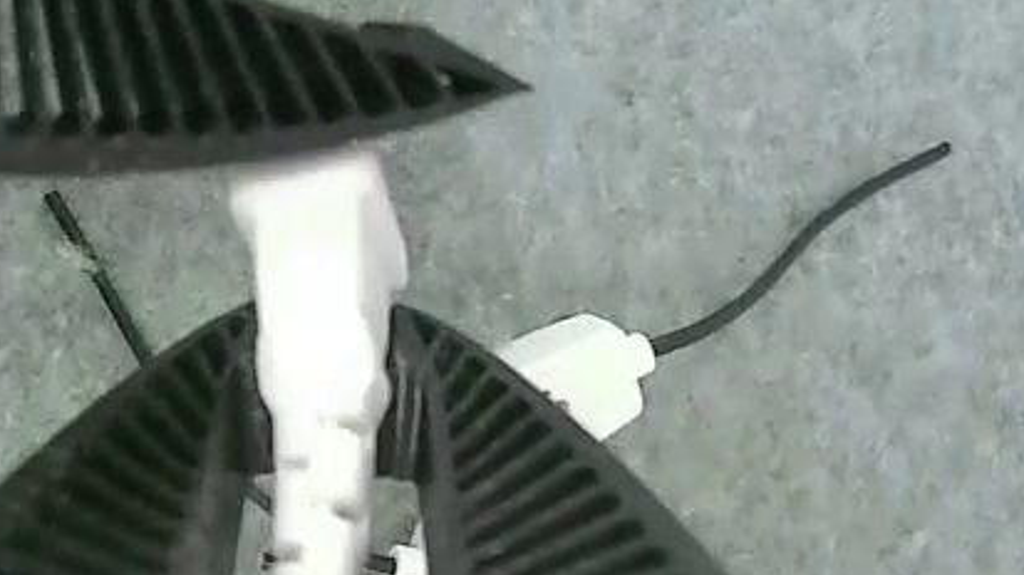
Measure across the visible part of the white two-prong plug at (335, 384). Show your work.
Real size ≈ 3.8 cm
Edges: (310, 161), (356, 560)
Size in pixels = sqrt((356 - 310)^2 + (560 - 161)^2) = 402 px
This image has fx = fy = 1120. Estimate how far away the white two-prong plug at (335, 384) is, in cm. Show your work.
Distance from the camera = focal length * real size / size in pixels = 1120 * 3.8 / 402 = 10.6 cm
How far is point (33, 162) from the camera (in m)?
0.10
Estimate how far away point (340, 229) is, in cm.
10.8
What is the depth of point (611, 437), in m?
0.32
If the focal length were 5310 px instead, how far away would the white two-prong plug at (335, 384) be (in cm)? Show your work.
Distance from the camera = focal length * real size / size in pixels = 5310 * 3.8 / 402 = 50.2 cm
